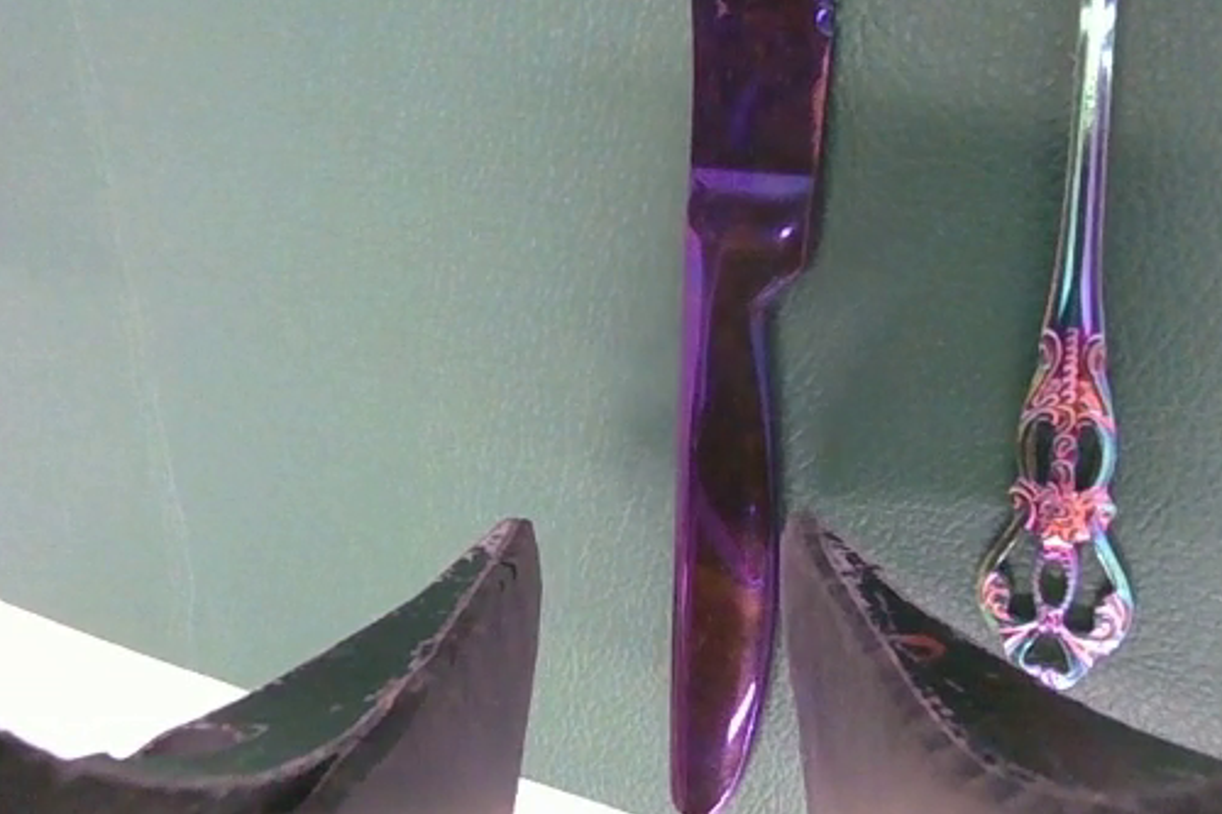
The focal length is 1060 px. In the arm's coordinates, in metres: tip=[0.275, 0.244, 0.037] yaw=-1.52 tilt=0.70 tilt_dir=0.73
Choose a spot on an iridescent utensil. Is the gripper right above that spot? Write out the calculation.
Iridescent utensil: pixel (1057, 612)
Going straight down, the gripper lands at: (720, 490)
Error right in the picture ≈ 0.052 m
Error up in the picture ≈ -0.009 m
Picture right, in the arm's axes = (cos(yaw), sin(yaw)) = (cos(-1.52), sin(-1.52)) = (0.051, -0.999)
Picture up, in the arm's axes = (-sin(yaw), cos(yaw)) = (0.999, 0.051)
Move = error right × picture right + error up × picture up = 0.052 × (0.051, -0.999) + (-0.009) × (0.999, 0.051) = (-0.006, -0.052) m
New position = tip + move = (0.275, 0.244) + (-0.006, -0.052) = (0.269, 0.192) m
Distance to move = √((-0.006)² + (-0.052)²) = 0.052 m
Lined up (within 0.02 m)? 0.052 ≥ 0.02, so no
